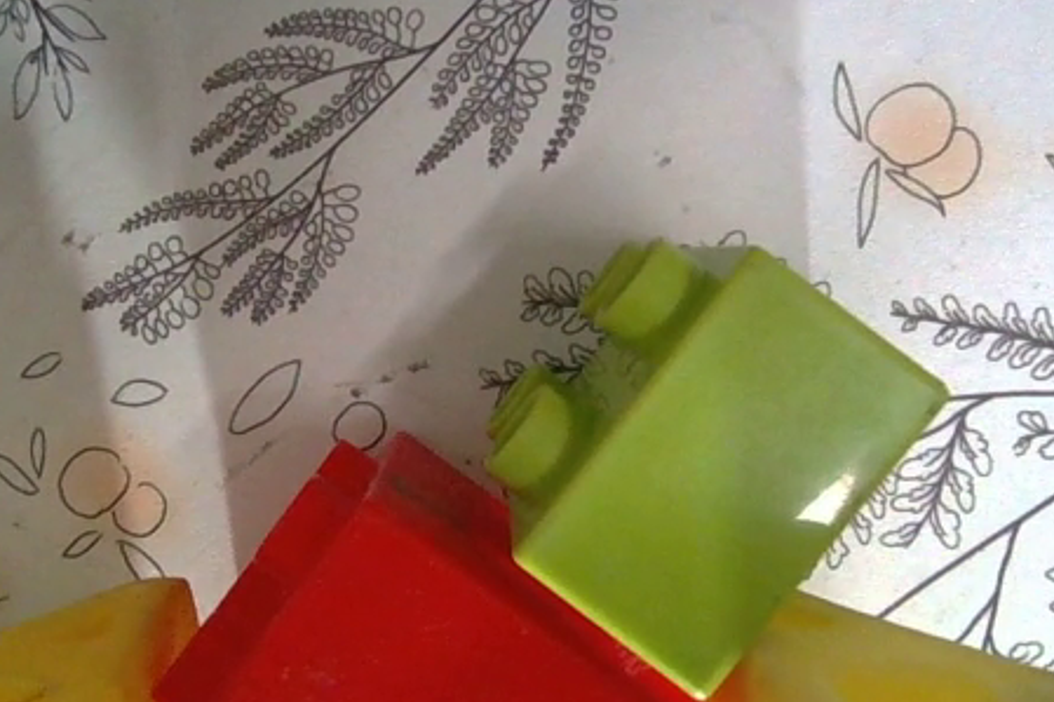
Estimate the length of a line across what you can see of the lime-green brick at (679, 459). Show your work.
Physical size: about 3.1 cm
Opposite edges: (571, 602), (811, 287)
Apparent size = sqrt((811 - 571)^2 + (602 - 287)^2) = 396 px
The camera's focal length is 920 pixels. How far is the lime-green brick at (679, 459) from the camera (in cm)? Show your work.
Distance from the camera = focal length * physical size / apparent size = 920 * 3.1 / 396 = 7.2 cm
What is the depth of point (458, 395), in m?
0.103
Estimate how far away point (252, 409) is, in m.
0.105
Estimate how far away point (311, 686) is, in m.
0.072
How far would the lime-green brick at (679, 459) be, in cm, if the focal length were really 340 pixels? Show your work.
Distance from the camera = focal length * physical size / apparent size = 340 * 3.1 / 396 = 2.7 cm
